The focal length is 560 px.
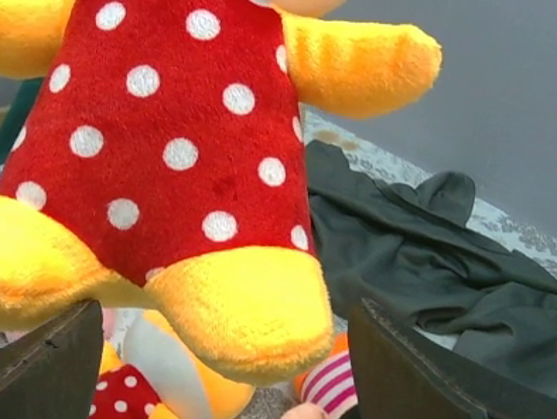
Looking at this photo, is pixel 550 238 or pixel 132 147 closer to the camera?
pixel 132 147

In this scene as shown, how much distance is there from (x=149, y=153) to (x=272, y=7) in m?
0.052

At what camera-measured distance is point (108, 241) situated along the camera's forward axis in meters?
0.128

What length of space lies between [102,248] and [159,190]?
0.019 metres

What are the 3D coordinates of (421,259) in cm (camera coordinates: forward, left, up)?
(57.4, -14.4, -5.1)

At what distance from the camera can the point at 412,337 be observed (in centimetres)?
11.5

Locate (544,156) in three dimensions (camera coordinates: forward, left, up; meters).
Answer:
(0.653, -0.298, 0.059)

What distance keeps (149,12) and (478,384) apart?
10.7 centimetres

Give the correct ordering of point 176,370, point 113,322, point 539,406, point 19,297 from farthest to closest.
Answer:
point 113,322, point 176,370, point 19,297, point 539,406

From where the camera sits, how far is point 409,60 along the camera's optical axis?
140 millimetres

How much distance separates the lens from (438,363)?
100mm

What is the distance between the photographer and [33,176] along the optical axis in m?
0.129

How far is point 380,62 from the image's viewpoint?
0.142 meters

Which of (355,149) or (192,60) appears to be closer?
(192,60)

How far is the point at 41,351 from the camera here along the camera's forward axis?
0.326 feet

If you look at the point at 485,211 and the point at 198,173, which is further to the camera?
the point at 485,211

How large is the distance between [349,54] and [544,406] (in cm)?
9.5

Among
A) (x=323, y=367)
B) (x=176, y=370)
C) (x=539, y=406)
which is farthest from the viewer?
(x=323, y=367)

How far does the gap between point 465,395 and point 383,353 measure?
32 millimetres

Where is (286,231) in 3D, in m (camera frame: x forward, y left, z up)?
(0.133, -0.002, -0.005)

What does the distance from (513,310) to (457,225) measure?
0.112m

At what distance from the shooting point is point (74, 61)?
0.440 feet

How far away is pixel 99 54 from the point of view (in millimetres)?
132
